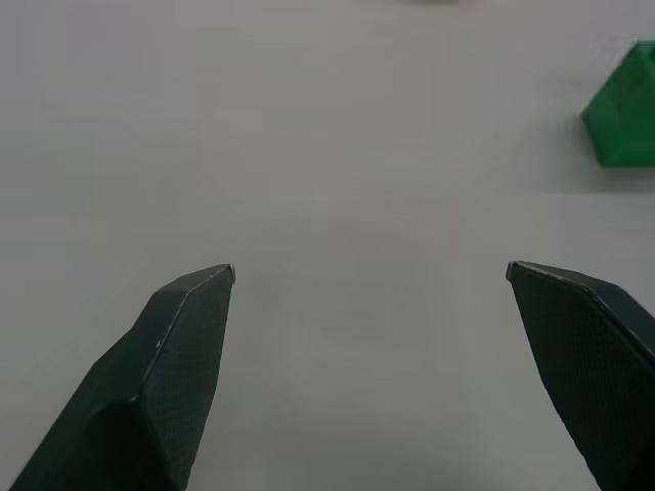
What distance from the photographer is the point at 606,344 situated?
0.07 metres

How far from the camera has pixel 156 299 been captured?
0.07 metres

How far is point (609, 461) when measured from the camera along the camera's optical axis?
6.4 cm

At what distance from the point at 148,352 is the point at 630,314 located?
77mm

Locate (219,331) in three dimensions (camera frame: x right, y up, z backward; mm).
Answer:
(-24, -19, -89)

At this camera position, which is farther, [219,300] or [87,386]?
[219,300]

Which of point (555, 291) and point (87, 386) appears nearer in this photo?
point (87, 386)

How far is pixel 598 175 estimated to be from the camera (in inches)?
6.44

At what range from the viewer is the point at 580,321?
71 mm

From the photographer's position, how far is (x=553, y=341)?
8.0 centimetres

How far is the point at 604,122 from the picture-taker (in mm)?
169

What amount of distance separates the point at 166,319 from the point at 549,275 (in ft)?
0.24

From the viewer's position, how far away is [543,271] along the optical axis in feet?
0.28

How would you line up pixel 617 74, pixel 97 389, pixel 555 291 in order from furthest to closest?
pixel 617 74
pixel 555 291
pixel 97 389

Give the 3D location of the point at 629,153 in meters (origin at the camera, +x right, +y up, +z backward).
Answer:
(0.124, 0.038, -0.164)

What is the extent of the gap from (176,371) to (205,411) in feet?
0.06

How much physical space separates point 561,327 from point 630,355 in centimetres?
1.7

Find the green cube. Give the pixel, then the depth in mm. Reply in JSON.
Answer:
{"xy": [626, 107], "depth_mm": 156}
